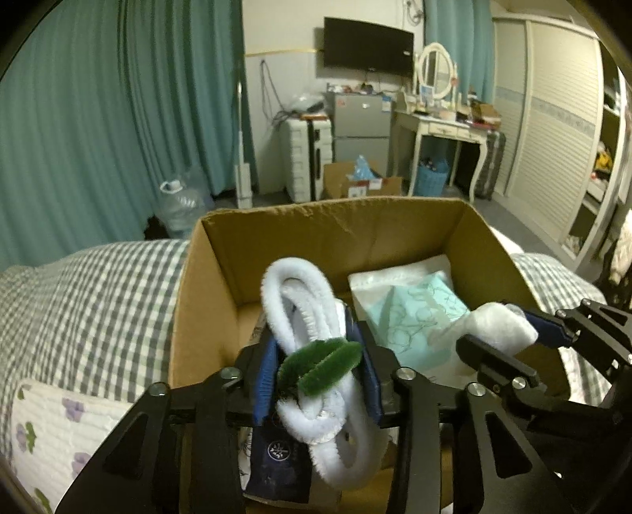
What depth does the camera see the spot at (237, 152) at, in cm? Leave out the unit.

163.6

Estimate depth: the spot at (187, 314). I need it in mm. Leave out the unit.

111

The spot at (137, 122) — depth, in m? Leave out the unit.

1.224

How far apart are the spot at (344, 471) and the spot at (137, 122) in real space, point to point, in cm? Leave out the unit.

210.6

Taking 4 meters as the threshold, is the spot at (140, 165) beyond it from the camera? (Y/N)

N.

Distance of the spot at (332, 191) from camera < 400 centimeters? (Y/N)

Y.

